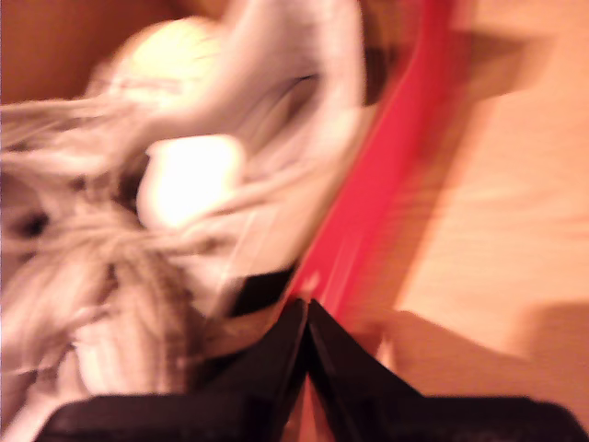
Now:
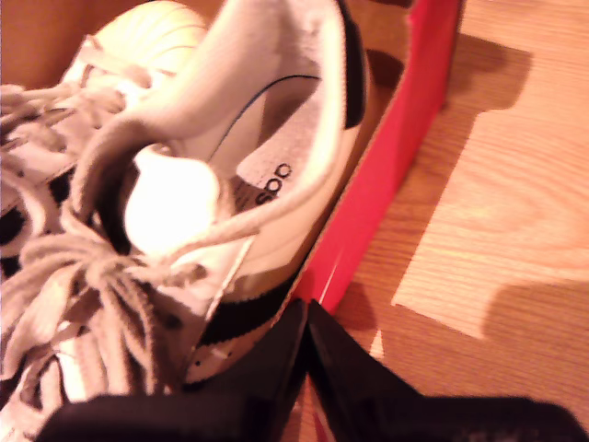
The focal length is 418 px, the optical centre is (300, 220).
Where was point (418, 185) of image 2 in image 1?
[421, 176]
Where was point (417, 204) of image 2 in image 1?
[421, 195]
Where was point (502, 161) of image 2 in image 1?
[506, 145]
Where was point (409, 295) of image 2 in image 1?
[418, 284]
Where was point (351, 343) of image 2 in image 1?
on the gripper
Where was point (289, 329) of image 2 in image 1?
on the gripper
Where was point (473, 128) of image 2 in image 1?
[474, 116]
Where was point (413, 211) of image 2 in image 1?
[418, 201]
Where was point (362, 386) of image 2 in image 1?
on the gripper
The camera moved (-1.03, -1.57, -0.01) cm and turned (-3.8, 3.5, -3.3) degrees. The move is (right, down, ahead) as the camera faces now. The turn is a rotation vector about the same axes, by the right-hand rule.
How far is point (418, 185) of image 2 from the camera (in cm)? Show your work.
Match in image 1: (421, 176)
Lens distortion: small
Corrected for the turn = (421, 176) rotated by (3.8, -3.5, 3.3) degrees = (398, 155)
Disparity in y = 155 - 185 = -30 px
Pixels from centre = 155 - 220 = -65 px
Depth = (focal length · move down - pixels from centre · move ahead) / disparity = (418 · (-1.57) - (-65) · (-0.01)) / (-30) = (-656.26 - 0.65) / (-30) = -656.91 / (-30) = 21.9 cm
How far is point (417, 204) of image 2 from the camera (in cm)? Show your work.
Match in image 1: (421, 195)
Lens distortion: small
Corrected for the turn = (421, 195) rotated by (3.8, -3.5, 3.3) degrees = (396, 174)
Disparity in y = 174 - 204 = -30 px
Pixels from centre = 174 - 220 = -46 px
Depth = (focal length · move down - pixels from centre · move ahead) / disparity = (418 · (-1.57) - (-46) · (-0.01)) / (-30) = (-656.26 - 0.46) / (-30) = -656.72 / (-30) = 21.9 cm
